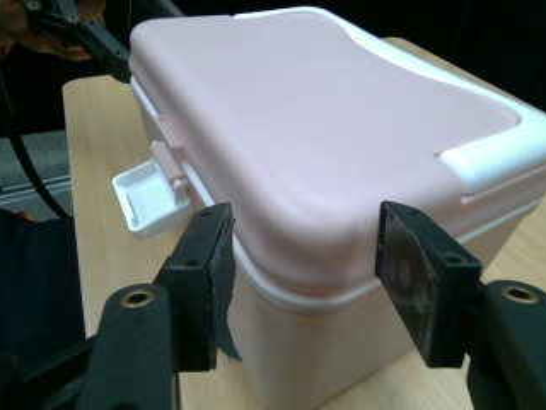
i need the depth for point column 331, row 313
Reply in plain English.
Approximately 5.1 inches.
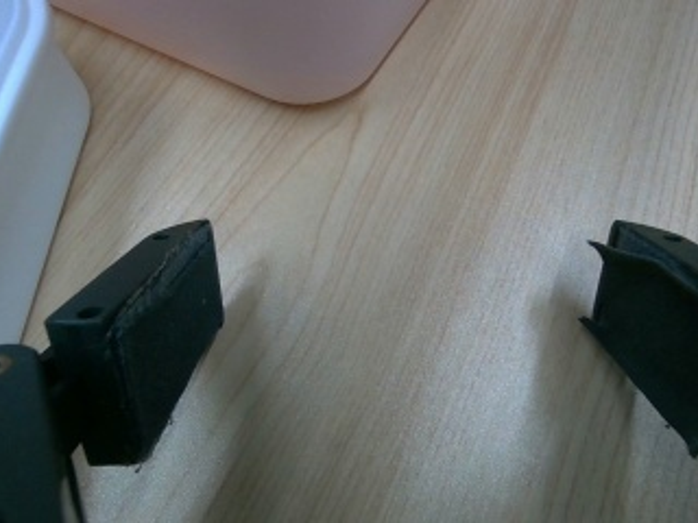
i need the depth for point column 330, row 345
Reply in plain English.
Approximately 4.0 inches.
